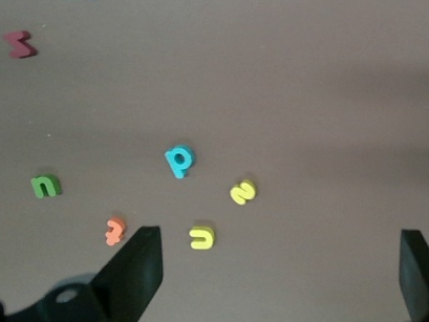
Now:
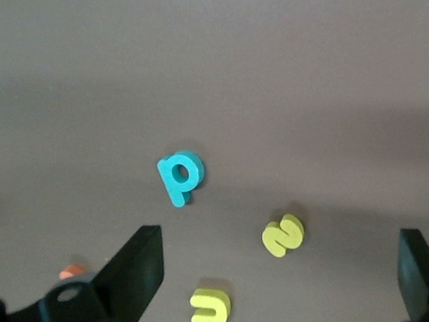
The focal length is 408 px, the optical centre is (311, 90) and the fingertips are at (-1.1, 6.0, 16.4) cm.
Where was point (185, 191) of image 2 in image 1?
[183, 169]
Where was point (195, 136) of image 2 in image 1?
[187, 136]
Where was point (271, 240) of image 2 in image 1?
[236, 195]
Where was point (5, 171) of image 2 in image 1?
[67, 161]
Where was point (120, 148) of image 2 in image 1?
[140, 145]
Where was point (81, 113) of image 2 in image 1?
[115, 125]
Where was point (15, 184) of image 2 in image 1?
[74, 169]
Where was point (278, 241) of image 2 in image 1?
[240, 195]
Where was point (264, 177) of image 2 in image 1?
[230, 158]
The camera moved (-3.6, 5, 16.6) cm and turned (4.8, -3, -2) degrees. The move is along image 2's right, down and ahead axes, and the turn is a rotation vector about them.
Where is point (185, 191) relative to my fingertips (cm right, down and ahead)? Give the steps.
Match in image 1: (183, 169)
Lens distortion: small, but there's too little parallax to triangulate reliably
Estimated depth ≈ 24.6 cm
Right of the camera = (x - centre x) · depth / focal length = (185 - 311) · 24.6 / 408 = -7.6 cm
Down from the camera = (y - centre y) · depth / focal length = (191 - 90) · 24.6 / 408 = 6.1 cm
Offset = (right, down, depth) - fingertips = (-7.6, 6.1, 24.6) - (-1.1, 6.0, 16.4) = (-6.5, 0.1, 8.2) cm
Would closing now pinch that exact spot? no
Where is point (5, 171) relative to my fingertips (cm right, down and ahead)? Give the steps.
Match in image 1: (67, 161)
Lens distortion: small
Corrected for the turn = (67, 161) rotated by (-4.8, 3, 2) degrees = (88, 186)
Disparity in x = 88 - 5 = 83 px
Pixels from centre = 88 - 311 = -223 px
Depth = (focal length · move right - pixels from centre · move ahead) / disparity = (408 · (-3.6) - (-223) · 16.6) / 83 = (-1468.8 - (-3701.8)) / 83 = 2233 / 83 = 26.9 cm
Right of the camera ≈ -20.4 cm
Down from the camera ≈ 5.4 cm
Offset = (right, down, depth) - fingertips = (-20.4, 5.4, 26.9) - (-1.1, 6.0, 16.4) = (-19.3, -0.6, 10.5) cm
Would closing now pinch that exact spot? no
